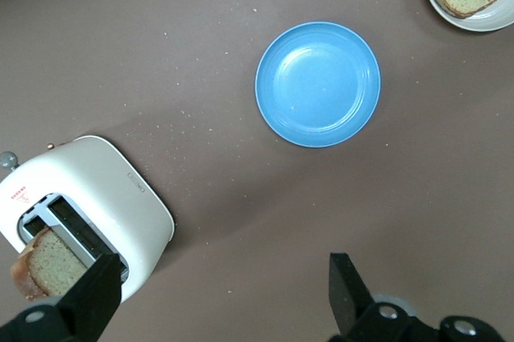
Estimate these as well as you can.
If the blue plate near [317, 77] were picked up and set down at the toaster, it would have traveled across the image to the left.
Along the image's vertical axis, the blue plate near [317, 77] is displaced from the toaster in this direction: up.
